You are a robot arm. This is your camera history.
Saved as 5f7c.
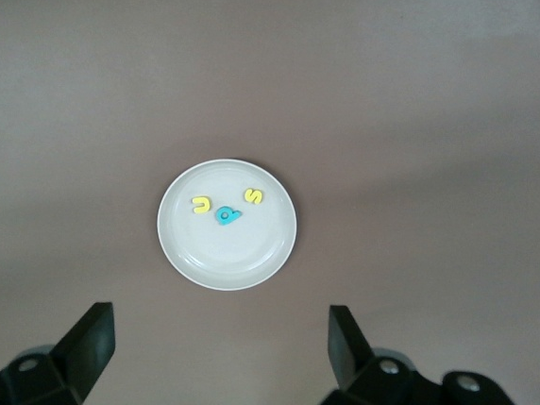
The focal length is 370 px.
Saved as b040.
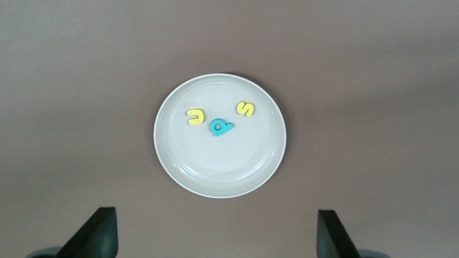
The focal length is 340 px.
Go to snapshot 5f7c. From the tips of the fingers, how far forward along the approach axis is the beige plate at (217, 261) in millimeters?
379 mm
